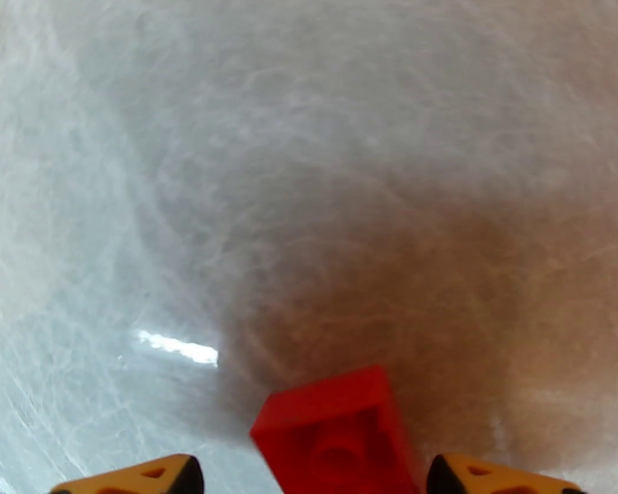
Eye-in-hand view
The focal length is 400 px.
- From where the camera sits, does point (370, 80) lie nearer than point (138, 386)?
- Yes
- From where the camera sits, does point (8, 402) lie nearer than point (225, 273)?
- No
- What's the camera's distance to point (174, 106)?
- Approximately 3.8 in
- Camera-to-point (499, 263) range?
- Approximately 3.5 in
- Quick one: depth of point (149, 151)?
- Approximately 4.0 in
